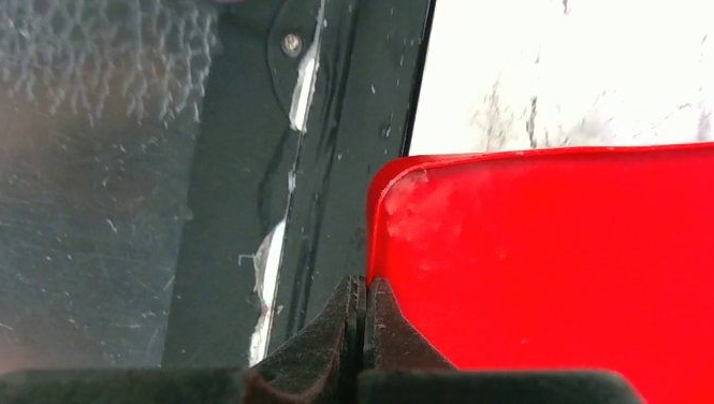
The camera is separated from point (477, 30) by 27 cm.
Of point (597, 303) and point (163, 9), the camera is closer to point (597, 303).
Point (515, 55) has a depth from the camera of 27 cm.
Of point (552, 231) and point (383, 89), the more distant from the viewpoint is point (383, 89).
